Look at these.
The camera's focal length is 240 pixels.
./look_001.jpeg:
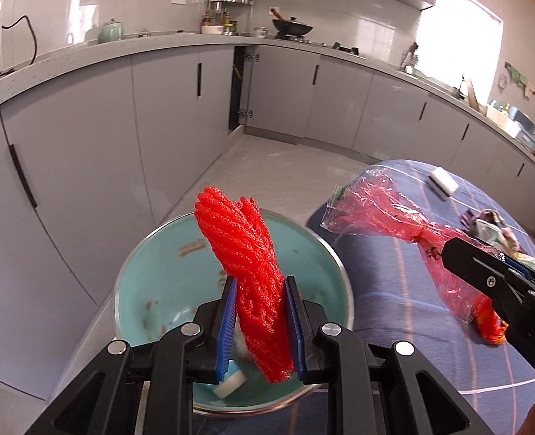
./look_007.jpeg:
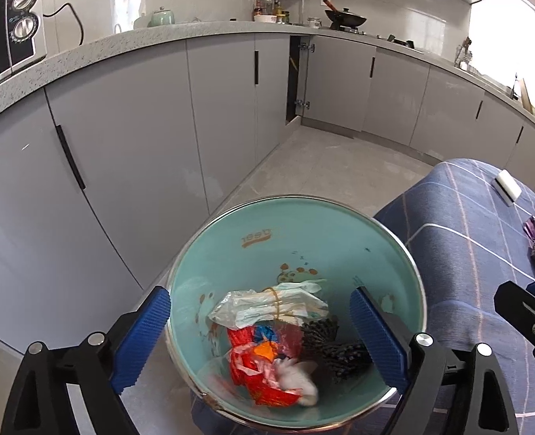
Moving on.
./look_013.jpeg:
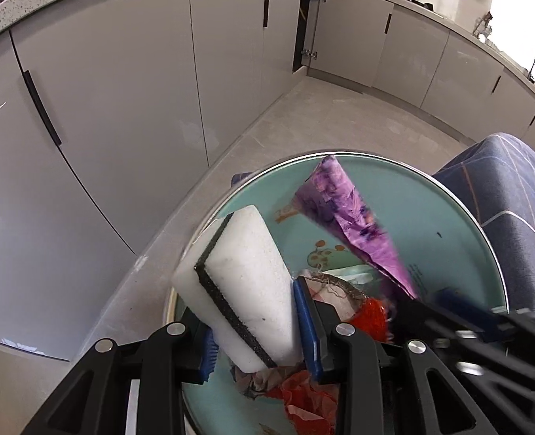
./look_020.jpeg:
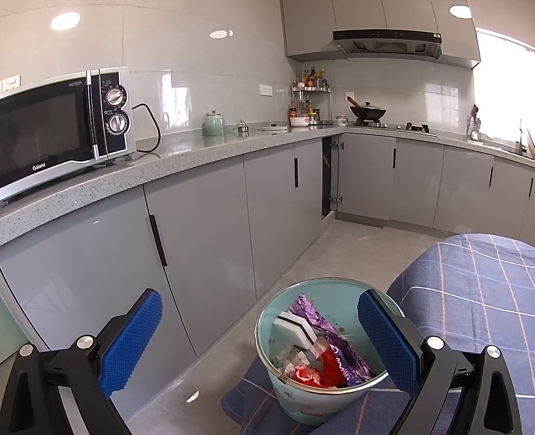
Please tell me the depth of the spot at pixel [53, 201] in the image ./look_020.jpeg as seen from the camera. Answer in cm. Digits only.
31.8

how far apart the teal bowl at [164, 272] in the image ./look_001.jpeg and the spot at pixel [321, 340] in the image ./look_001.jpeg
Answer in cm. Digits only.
24.0

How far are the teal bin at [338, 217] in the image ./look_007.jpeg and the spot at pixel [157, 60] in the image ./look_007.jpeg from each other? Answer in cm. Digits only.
53.2

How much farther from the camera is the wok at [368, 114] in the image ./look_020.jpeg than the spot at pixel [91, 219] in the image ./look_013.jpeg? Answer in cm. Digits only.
131.8

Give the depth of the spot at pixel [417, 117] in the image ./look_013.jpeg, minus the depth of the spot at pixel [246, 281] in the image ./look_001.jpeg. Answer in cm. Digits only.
129.5

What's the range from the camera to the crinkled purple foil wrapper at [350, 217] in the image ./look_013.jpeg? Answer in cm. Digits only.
13.7

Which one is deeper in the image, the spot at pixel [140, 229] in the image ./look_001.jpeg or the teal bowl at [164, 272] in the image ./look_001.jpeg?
spot at pixel [140, 229] in the image ./look_001.jpeg

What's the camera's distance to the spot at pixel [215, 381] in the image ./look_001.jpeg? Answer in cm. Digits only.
6.4

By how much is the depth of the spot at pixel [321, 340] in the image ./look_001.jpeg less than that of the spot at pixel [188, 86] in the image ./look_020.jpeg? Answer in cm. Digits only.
111.4

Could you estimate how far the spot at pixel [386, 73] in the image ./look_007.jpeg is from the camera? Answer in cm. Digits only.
127.2

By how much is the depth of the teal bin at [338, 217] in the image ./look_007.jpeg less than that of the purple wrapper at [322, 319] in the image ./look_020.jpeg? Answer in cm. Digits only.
11.5

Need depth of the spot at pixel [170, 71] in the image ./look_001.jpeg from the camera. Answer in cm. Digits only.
67.1

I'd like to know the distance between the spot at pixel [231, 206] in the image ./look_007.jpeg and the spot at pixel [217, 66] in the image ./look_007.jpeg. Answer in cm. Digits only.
62.5

